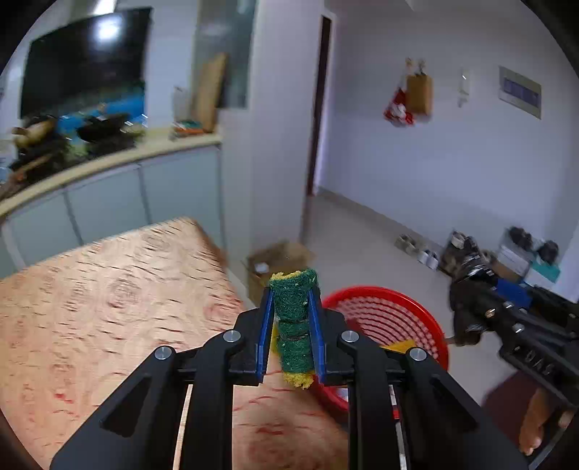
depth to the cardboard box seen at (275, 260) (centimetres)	108.8
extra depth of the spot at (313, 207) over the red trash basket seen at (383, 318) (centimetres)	183.1
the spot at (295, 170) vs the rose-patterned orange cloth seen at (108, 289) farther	spot at (295, 170)
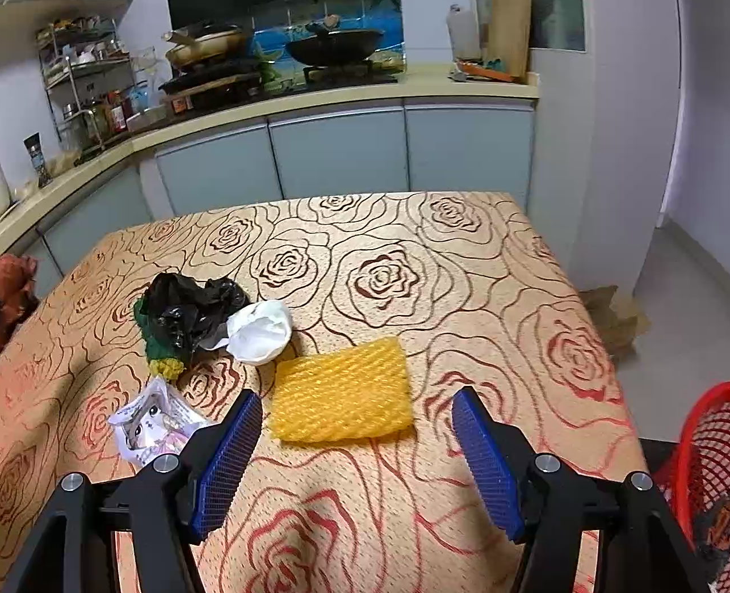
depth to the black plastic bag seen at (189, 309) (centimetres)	21.1
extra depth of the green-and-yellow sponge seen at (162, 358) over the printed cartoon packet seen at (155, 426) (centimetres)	5.1
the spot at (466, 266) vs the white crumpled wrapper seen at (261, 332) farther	spot at (466, 266)
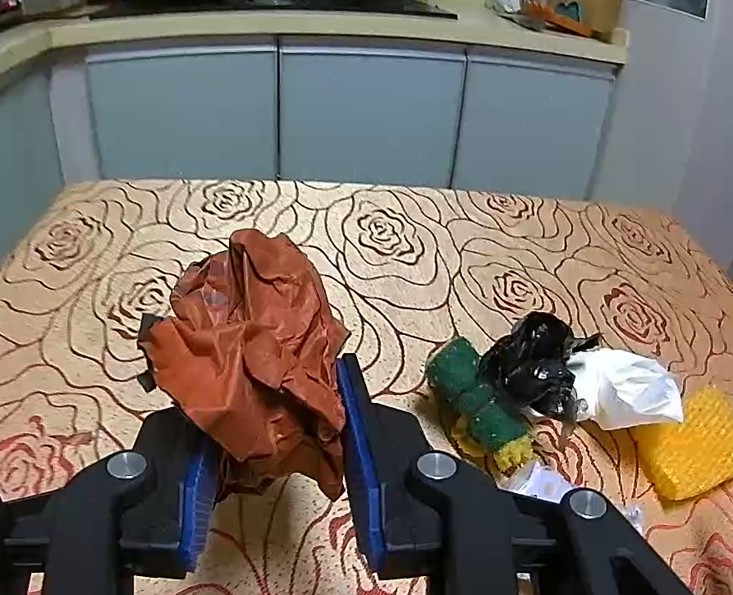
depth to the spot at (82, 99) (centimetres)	78.7
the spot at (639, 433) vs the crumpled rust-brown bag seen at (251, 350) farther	spot at (639, 433)
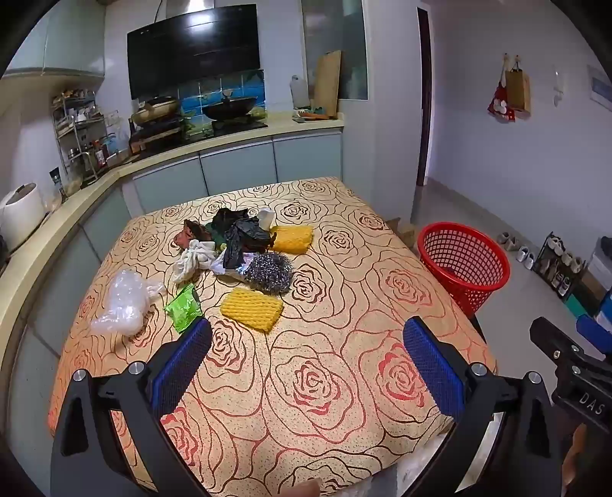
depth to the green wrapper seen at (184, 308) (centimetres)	28.6
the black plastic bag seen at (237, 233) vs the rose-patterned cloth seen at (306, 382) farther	black plastic bag
